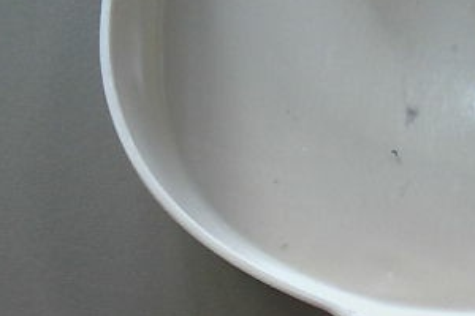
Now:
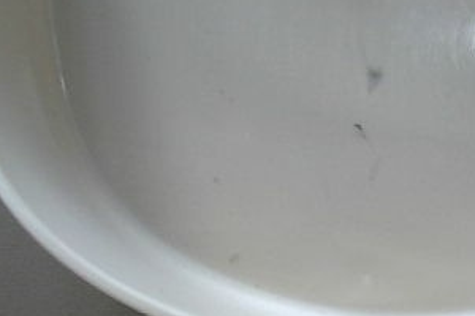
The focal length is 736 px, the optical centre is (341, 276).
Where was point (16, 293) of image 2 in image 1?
[104, 255]
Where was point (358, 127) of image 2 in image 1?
[395, 153]
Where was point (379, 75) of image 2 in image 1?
[415, 113]
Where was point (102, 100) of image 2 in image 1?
[191, 108]
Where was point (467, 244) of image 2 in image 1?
[474, 257]
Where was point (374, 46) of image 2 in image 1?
[414, 90]
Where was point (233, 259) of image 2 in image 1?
[284, 248]
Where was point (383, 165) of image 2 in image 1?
[412, 186]
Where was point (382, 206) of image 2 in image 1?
[408, 218]
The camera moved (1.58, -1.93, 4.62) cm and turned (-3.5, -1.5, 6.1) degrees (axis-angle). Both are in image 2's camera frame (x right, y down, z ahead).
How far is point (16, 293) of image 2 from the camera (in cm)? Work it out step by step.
Match in image 1: (104, 255)
Lens distortion: small
With the camera's turn undone = (104, 255) rotated by (3.5, 1.5, -6.1) degrees = (121, 234)
Shift in x = 121 - 16 = 105 px
Pixels from centre = 121 - 341 = -220 px
Depth = (focal length * move right - pixels from centre * move ahead) / shift = (736 * 1.58 - (-220) * 4.62) / 105 = (1162.88 - (-1016.4)) / 105 = 2179.28 / 105 = 20.8 cm
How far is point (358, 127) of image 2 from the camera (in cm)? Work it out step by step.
Match in image 1: (395, 153)
Lens distortion: small
With the camera's turn undone = (395, 153) rotated by (3.5, 1.5, -6.1) degrees = (399, 100)
Shift in x = 399 - 358 = 41 px
Pixels from centre = 399 - 341 = 58 px
Depth = (focal length * move right - pixels from centre * move ahead) / shift = (736 * 1.58 - 58 * 4.62) / 41 = (1162.88 - 267.96) / 41 = 894.92 / 41 = 21.8 cm
